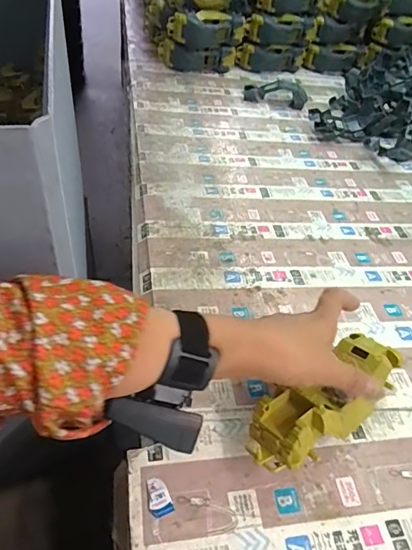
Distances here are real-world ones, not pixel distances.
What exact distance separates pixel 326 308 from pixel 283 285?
0.157 m

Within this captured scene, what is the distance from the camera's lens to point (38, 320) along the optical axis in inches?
10.12

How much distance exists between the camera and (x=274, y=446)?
0.354 metres

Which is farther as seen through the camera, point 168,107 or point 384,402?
point 168,107

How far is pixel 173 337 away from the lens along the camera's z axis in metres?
0.296

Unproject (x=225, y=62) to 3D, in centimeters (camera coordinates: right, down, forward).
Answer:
(4.6, -50.7, 104.3)

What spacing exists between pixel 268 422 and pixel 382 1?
1157 mm

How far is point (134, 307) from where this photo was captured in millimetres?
291

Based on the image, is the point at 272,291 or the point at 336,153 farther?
the point at 336,153

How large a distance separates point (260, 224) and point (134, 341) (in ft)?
1.285

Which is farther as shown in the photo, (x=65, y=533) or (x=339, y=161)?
(x=339, y=161)

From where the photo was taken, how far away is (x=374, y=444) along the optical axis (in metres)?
0.405

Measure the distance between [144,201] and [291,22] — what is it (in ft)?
2.290

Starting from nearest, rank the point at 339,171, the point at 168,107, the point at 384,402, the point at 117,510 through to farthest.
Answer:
the point at 117,510 < the point at 384,402 < the point at 339,171 < the point at 168,107

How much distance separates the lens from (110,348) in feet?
0.880

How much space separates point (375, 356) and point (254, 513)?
0.173 metres

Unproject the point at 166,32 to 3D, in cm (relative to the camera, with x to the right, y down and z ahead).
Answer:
(-8.9, -55.1, 99.2)

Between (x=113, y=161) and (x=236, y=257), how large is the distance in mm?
1553

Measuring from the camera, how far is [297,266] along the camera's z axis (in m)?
0.574

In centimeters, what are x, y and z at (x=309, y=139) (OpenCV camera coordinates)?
(20.1, -26.3, 84.9)

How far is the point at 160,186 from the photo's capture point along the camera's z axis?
2.212ft

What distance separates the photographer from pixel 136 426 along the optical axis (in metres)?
0.312

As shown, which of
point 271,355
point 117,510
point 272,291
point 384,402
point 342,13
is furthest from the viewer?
point 342,13
